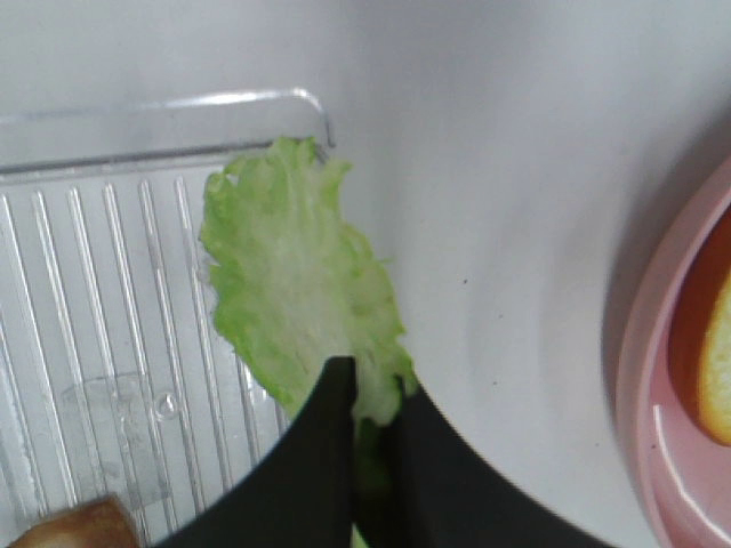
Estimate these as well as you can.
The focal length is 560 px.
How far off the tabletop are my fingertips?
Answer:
0.074 meters.
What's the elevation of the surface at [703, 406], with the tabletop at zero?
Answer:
0.023 meters.
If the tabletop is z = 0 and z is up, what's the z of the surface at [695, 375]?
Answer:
0.021 meters.
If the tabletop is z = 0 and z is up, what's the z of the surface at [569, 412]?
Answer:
0.000 meters.
